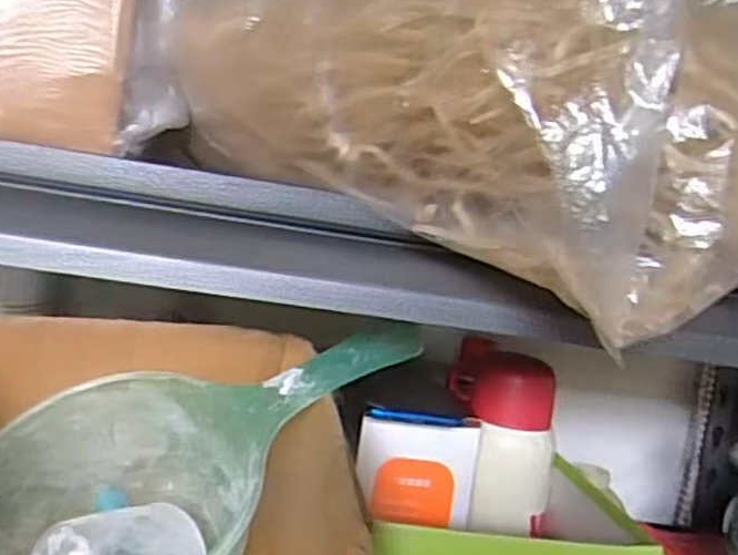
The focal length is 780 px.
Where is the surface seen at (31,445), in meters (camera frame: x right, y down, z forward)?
(-0.186, 0.092, 0.435)

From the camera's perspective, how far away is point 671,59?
28.4 cm

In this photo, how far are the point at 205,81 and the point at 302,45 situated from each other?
0.304 ft

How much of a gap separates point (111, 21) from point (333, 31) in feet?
0.506

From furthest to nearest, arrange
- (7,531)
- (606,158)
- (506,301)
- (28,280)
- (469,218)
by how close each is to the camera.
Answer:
(28,280)
(7,531)
(506,301)
(469,218)
(606,158)

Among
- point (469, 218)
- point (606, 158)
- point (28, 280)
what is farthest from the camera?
point (28, 280)

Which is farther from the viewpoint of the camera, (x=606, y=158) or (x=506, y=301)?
(x=506, y=301)

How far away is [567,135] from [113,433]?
0.318 meters

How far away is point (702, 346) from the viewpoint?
1.290 ft

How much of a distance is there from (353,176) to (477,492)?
0.336m

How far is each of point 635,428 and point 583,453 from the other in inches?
2.26

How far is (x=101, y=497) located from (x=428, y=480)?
0.228m

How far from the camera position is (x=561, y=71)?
0.288 meters

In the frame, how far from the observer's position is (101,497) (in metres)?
0.484

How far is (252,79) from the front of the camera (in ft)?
1.259

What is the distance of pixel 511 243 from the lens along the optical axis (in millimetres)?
325

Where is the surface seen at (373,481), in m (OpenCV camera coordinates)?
(0.003, 0.145, 0.569)

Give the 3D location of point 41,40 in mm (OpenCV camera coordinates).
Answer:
(-182, -132, 425)

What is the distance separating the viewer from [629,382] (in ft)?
2.478

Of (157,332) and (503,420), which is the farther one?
(503,420)

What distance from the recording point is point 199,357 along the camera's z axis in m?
0.469

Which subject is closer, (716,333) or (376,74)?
(376,74)

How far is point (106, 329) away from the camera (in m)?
0.447
